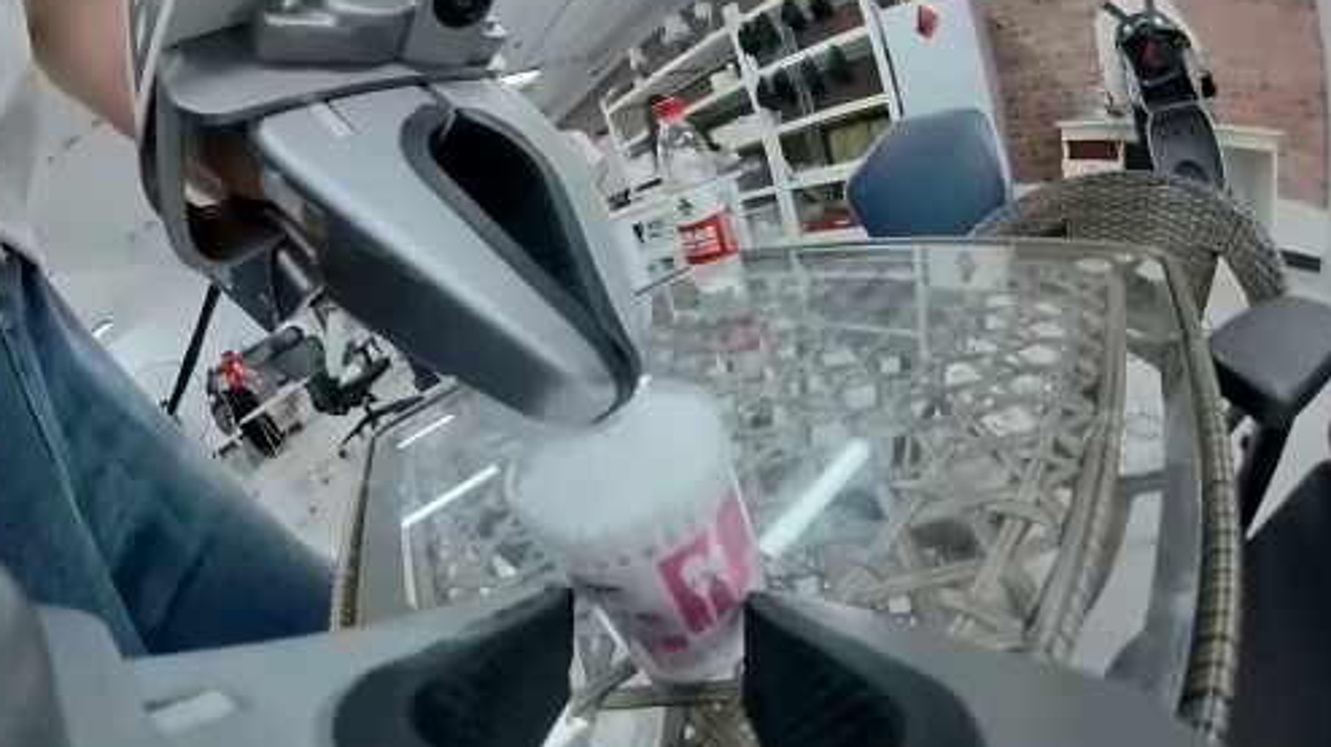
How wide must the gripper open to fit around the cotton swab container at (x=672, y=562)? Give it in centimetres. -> About 4.4 cm.
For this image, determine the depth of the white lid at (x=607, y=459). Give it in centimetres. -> Estimated at 9.4 cm.
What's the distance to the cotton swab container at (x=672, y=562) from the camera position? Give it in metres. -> Depth: 0.082 m.
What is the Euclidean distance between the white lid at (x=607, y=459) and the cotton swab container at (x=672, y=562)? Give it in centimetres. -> approx 2.8 cm
